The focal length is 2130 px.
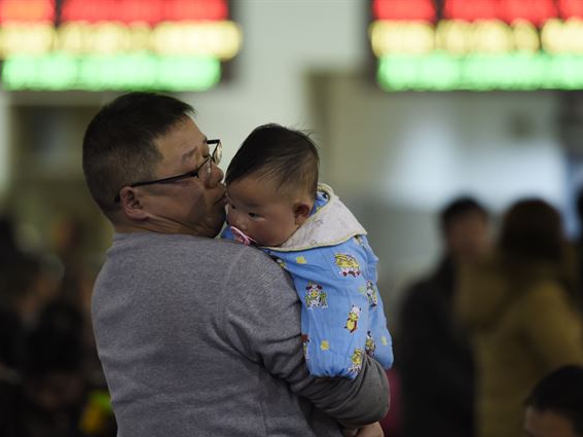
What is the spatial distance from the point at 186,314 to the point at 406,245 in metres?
13.8

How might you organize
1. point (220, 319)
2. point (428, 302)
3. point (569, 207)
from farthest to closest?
point (569, 207) → point (428, 302) → point (220, 319)

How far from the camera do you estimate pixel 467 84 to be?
9627 mm

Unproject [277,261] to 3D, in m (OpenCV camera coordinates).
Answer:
(-0.02, 0.07, 3.53)

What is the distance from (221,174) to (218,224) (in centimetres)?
9

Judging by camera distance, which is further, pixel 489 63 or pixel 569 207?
pixel 569 207

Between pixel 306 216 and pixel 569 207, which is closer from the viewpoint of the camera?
pixel 306 216

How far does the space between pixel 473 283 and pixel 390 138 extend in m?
10.3

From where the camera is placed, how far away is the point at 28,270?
11.9 metres

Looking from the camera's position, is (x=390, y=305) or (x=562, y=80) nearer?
(x=562, y=80)

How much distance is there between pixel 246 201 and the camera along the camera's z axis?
3.53 meters

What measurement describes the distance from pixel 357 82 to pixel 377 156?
0.79 meters

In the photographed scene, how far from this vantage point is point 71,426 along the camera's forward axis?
702 centimetres

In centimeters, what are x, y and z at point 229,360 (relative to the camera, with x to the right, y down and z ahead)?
(-10, 23, 350)

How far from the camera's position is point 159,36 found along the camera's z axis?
959cm

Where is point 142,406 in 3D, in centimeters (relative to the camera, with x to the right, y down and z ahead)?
(-25, 32, 359)

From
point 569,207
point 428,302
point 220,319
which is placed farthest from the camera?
point 569,207

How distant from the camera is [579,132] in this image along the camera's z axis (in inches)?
587

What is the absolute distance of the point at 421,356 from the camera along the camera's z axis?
28.3ft

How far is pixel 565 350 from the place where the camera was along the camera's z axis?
6.49 metres

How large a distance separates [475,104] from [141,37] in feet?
25.7

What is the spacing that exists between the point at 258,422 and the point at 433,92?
6.20m

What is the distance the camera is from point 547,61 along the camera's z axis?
9645mm
